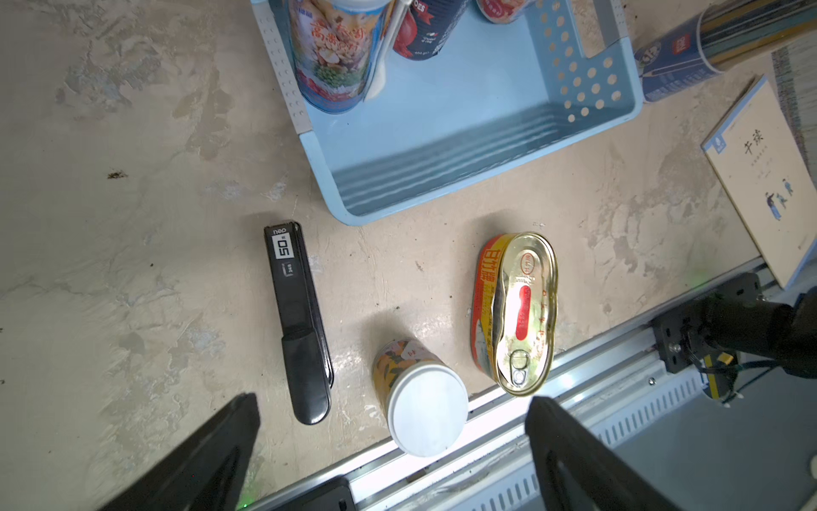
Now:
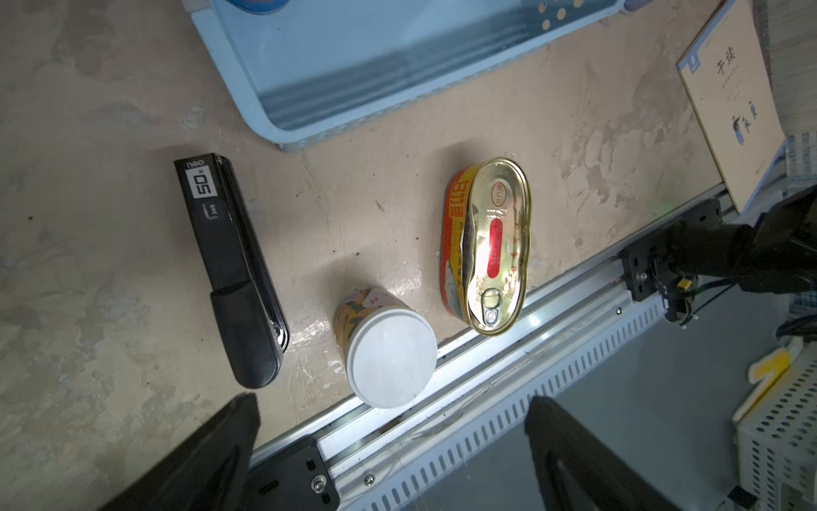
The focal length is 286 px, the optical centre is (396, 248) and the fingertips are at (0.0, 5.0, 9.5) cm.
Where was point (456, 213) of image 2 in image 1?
[487, 278]
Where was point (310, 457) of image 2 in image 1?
[342, 498]
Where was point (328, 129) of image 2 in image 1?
[388, 214]
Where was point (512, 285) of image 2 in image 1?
[540, 348]
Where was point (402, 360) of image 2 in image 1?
[436, 411]
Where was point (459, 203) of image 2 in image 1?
[491, 269]
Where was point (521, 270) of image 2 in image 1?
[548, 334]
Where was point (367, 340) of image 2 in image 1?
[406, 391]
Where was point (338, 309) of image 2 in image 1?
[377, 357]
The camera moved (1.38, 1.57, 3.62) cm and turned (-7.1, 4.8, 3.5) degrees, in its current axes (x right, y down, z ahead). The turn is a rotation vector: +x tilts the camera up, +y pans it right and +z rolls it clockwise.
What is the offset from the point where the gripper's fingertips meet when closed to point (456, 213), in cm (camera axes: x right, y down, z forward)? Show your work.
In image 1: (487, 278)
Lens distortion: small, but non-square pixels can throw off triangulation
Depth ≈ 25.6 cm
Right of the camera ≈ 5.3 cm
Down from the camera ≈ -2.9 cm
From the fingertips = (right, down, depth) - fingertips = (5.3, -2.9, 25.6) - (0.0, 5.0, 9.5) = (5.3, -7.9, 16.1) cm
Is that point where the fingertips would close? no
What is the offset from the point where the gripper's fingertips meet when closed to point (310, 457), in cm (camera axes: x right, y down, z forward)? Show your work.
In image 1: (342, 498)
Lens distortion: small
With the camera's turn undone = (342, 498) rotated by (7.1, -4.8, -3.5) degrees = (336, 448)
Shift in x = 336 - 310 = 26 px
Pixels from centre = 336 - 396 = -60 px
Depth = (focal length · move right - pixels from centre · move ahead) / shift = (286 · 1.38 - (-60) · 3.62) / 26 = (394.68 - (-217.2)) / 26 = 611.88 / 26 = 23.5 cm
Right of the camera ≈ -7.1 cm
Down from the camera ≈ 16.1 cm
From the fingertips = (right, down, depth) - fingertips = (-7.1, 16.1, 23.5) - (0.0, 5.0, 9.5) = (-7.1, 11.1, 14.0) cm
Is that point where the fingertips would close? no
